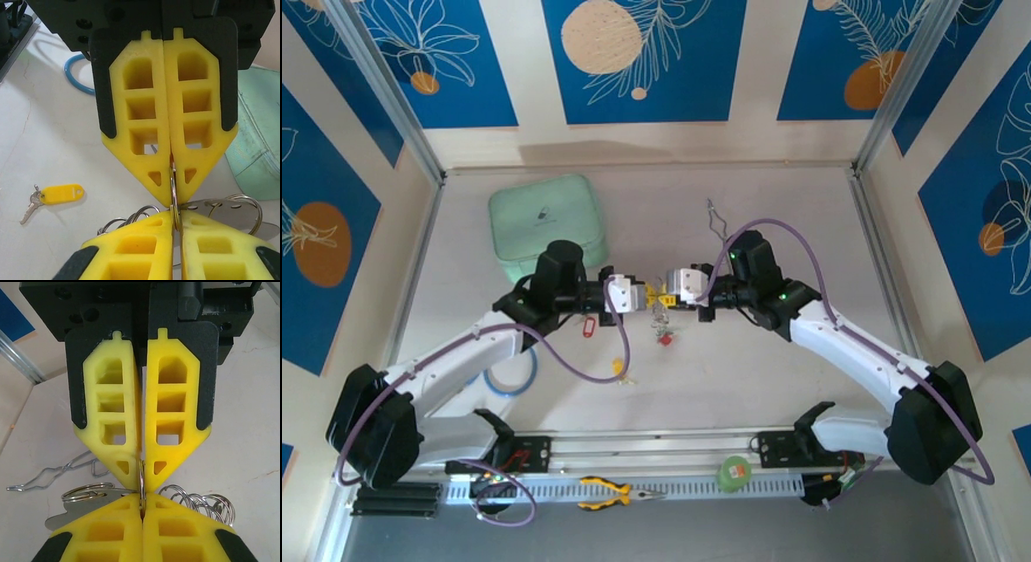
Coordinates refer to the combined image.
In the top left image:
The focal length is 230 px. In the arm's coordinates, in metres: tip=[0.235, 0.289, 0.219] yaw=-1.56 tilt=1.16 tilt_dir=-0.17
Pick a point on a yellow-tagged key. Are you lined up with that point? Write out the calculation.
Yellow-tagged key: pixel (59, 195)
Where the gripper would land, going straight down: (101, 278)
Gap right in the image ≈ -0.065 m
Gap up in the image ≈ 0.082 m
Image right, in the arm's axes = (cos(yaw), sin(yaw)) = (cos(-1.56), sin(-1.56)) = (0.011, -1.000)
Image up, in the arm's axes = (-sin(yaw), cos(yaw)) = (1.000, 0.011)
Move = gap right · image right + gap up · image up = -0.065 · (0.011, -1.000) + 0.082 · (1.000, 0.011) = (0.081, 0.066) m
Target = tip + move = (0.235, 0.289) + (0.081, 0.066) = (0.316, 0.355) m
Distance to move = √(0.081² + 0.066²) = 0.104 m
Lined up (within 0.02 m)? 0.104 ≥ 0.02, so no
